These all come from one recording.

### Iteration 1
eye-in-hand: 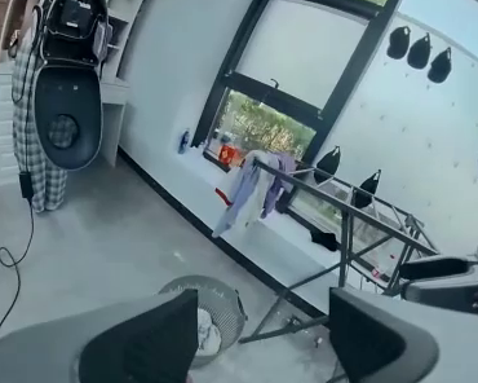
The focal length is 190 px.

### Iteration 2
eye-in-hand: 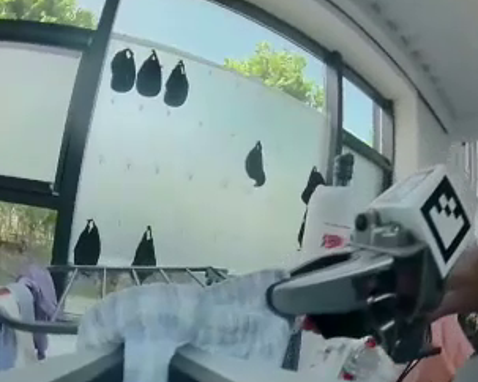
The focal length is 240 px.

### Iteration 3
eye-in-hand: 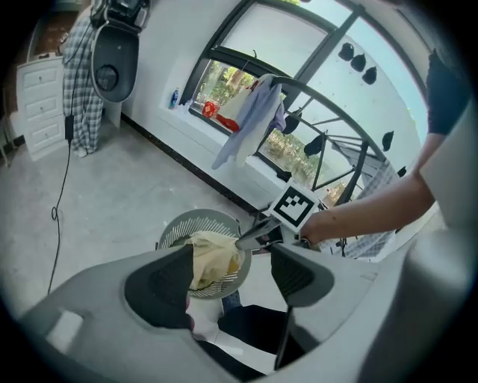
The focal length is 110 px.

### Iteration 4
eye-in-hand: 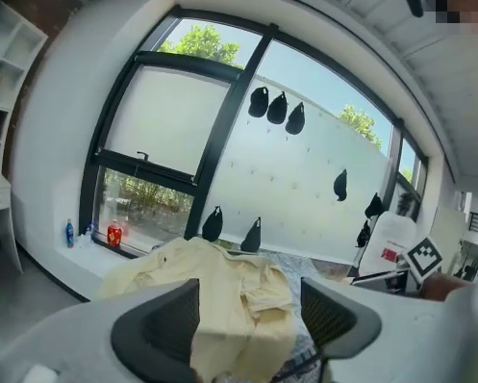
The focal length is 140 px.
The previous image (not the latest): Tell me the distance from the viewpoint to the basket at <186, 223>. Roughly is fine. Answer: I'd estimate 0.47 metres.
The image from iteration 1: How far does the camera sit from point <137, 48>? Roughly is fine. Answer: Roughly 1.57 metres from the viewpoint.
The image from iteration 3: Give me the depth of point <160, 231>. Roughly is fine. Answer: 0.56 metres.
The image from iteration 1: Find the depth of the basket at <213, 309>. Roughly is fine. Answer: The camera is 0.85 metres from the basket at <213, 309>.
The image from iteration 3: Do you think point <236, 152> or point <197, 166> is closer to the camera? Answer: The nearer one is point <236, 152>.
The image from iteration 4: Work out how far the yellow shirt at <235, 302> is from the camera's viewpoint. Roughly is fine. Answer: That's 0.32 metres.
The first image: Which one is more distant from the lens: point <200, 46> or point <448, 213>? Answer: Probably point <200, 46>.
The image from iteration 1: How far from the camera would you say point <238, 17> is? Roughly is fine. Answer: 1.20 metres.
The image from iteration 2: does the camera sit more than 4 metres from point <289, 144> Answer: no
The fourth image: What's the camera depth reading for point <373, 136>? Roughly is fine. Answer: The camera is 1.10 metres from point <373, 136>.
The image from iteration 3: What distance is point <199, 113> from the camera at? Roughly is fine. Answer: The camera is 1.00 metres from point <199, 113>.
